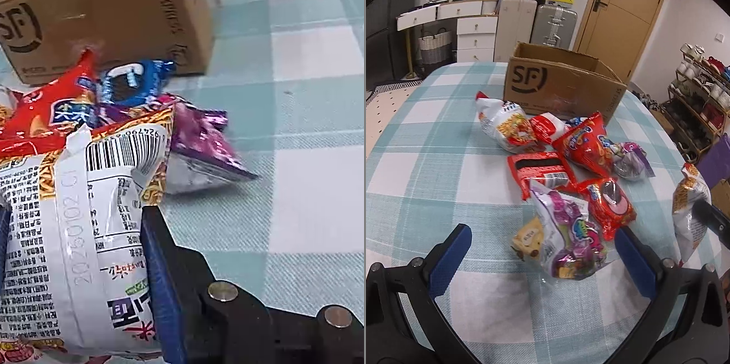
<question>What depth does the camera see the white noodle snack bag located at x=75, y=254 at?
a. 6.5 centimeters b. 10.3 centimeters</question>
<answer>b</answer>
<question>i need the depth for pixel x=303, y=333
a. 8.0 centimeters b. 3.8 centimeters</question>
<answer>a</answer>
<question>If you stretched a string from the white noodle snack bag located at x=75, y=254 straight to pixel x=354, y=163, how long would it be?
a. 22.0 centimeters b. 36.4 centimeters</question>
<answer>a</answer>
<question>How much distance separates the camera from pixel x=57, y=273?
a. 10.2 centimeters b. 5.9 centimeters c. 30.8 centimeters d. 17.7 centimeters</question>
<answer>a</answer>
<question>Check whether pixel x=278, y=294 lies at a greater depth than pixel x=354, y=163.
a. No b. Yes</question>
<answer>a</answer>
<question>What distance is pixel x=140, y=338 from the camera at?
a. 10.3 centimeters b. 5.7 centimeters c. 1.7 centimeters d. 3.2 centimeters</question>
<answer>a</answer>
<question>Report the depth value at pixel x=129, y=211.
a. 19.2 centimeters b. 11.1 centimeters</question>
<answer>b</answer>
